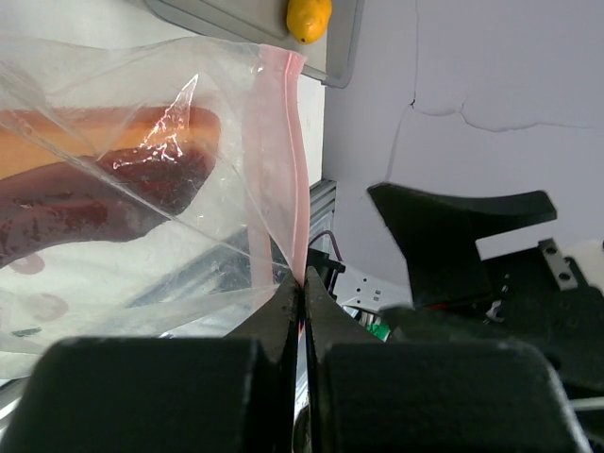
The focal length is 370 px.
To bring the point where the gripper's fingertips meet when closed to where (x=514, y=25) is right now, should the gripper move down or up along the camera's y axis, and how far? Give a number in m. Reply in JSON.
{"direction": "up", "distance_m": 0.341}

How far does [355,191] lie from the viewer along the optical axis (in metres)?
0.862

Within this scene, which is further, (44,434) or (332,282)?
(332,282)

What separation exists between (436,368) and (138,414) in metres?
0.026

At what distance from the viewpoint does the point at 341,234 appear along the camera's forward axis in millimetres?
933

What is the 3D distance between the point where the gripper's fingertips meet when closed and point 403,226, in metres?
0.098

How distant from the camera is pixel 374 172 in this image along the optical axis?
2.694 feet

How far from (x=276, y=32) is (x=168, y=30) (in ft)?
0.657

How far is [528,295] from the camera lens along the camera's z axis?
0.214 metres

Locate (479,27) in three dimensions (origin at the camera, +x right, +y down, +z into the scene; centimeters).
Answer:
(29.9, -33.2, 62.3)

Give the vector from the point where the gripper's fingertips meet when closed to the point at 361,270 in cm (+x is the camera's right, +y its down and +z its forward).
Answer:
(15.0, 10.4, 79.9)

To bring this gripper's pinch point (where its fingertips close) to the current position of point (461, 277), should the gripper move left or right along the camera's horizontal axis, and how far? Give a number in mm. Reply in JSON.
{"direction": "right", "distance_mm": 100}

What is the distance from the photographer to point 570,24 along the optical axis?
0.565m

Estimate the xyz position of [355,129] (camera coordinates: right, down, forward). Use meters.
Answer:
(0.111, -0.203, 0.801)

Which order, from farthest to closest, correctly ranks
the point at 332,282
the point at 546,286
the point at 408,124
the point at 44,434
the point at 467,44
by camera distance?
the point at 408,124
the point at 467,44
the point at 332,282
the point at 546,286
the point at 44,434

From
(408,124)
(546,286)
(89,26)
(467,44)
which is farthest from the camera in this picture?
(408,124)

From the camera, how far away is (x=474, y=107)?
675 mm

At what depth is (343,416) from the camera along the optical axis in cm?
3.2

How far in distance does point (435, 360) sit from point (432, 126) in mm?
759

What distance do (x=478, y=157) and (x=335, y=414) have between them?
2.501 ft

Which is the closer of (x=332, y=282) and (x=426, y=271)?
(x=426, y=271)

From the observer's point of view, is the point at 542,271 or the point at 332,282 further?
the point at 332,282

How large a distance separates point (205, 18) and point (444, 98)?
469 mm

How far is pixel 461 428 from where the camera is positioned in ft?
0.095

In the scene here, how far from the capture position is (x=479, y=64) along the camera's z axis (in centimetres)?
64.4

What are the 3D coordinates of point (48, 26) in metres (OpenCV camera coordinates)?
(-0.200, -0.152, 0.286)

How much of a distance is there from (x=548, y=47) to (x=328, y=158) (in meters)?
0.452
